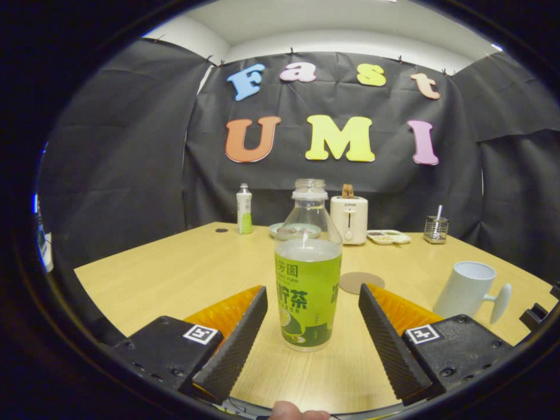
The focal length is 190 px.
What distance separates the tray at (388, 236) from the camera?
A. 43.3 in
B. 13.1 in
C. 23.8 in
C

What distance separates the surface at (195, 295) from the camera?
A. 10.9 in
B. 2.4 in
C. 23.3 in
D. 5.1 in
A

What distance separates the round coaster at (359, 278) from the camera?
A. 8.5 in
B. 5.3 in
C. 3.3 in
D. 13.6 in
D

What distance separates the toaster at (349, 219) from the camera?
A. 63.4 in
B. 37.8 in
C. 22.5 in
C

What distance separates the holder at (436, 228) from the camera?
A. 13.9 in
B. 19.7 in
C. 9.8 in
B

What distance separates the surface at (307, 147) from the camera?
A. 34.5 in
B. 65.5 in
A

